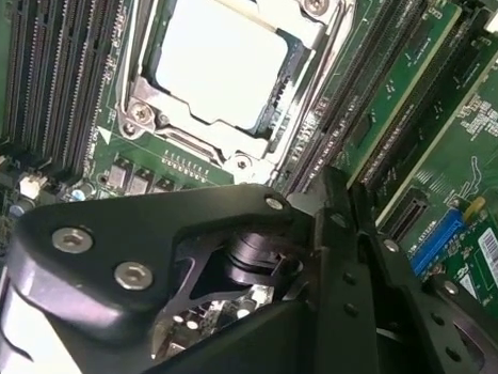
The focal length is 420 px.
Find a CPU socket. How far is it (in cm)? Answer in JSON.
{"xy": [234, 46], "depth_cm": 15.4}
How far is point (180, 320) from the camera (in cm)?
22.5
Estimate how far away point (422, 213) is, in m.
0.181
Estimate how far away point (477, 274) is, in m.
0.147
